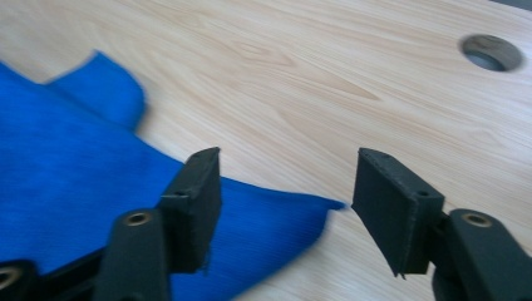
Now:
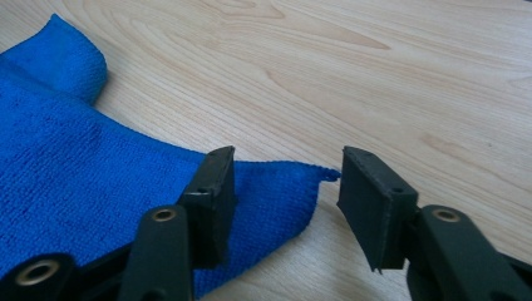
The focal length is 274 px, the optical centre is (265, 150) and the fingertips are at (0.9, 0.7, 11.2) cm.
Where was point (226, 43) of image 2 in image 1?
[246, 84]
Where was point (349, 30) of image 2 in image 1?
[347, 81]
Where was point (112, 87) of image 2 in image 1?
[150, 117]
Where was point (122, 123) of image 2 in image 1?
[159, 149]
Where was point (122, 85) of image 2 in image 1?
[159, 116]
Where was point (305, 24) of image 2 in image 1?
[311, 73]
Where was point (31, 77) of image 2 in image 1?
[80, 103]
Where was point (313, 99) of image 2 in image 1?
[318, 138]
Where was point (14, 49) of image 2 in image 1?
[65, 79]
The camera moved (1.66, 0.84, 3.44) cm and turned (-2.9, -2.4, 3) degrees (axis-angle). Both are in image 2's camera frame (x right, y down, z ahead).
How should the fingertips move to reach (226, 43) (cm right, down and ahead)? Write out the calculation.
In image 1: (246, 84)
Lens distortion: small
Without the rotation = (246, 84) rotated by (2.9, 2.4, -3) degrees = (253, 70)
Parallax in x = 253 - 226 = 27 px
Pixels from centre = 253 - 265 = -12 px
Depth = (focal length * move right - pixels from centre * move ahead) / parallax = (274 * 1.66 - (-12) * 3.44) / 27 = (454.84 - (-41.28)) / 27 = 496.12 / 27 = 18.4 cm
Right of the camera = (x - centre x) * depth / focal length = (226 - 265) * 18.4 / 274 = -2.6 cm
Down from the camera = (y - centre y) * depth / focal length = (43 - 150) * 18.4 / 274 = -7.2 cm
Offset = (right, down, depth) - fingertips = (-2.6, -7.2, 18.4) - (0.9, 0.7, 11.2) = (-3.5, -7.9, 7.2) cm
Would closing now pinch that exact spot? no
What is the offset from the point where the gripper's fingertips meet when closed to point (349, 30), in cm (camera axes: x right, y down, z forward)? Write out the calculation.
In image 1: (347, 81)
Lens distortion: small
Without the rotation = (347, 81) rotated by (2.9, 2.4, -3) degrees = (357, 60)
Parallax in y = 60 - 30 = 30 px
Pixels from centre = 60 - 150 = -90 px
Depth = (focal length * move down - pixels from centre * move ahead) / parallax = (274 * 0.84 - (-90) * 3.44) / 30 = (230.16 - (-309.6)) / 30 = 539.76 / 30 = 18.0 cm
Right of the camera = (x - centre x) * depth / focal length = (349 - 265) * 18.0 / 274 = 5.5 cm
Down from the camera = (y - centre y) * depth / focal length = (30 - 150) * 18.0 / 274 = -7.9 cm
Offset = (right, down, depth) - fingertips = (5.5, -7.9, 18.0) - (0.9, 0.7, 11.2) = (4.6, -8.6, 6.8) cm
Would closing now pinch that exact spot? no
